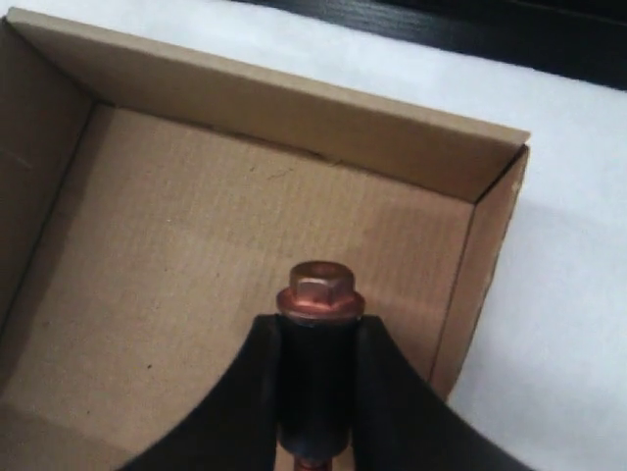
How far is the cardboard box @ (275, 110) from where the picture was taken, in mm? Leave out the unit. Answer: 143
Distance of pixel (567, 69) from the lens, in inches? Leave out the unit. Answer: 6.8
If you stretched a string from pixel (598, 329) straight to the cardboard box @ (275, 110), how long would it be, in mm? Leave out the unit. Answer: 123
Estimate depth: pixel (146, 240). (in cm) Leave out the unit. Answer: 17.2
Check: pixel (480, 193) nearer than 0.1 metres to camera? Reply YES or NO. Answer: NO
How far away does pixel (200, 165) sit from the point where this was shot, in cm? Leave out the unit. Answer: 17.6
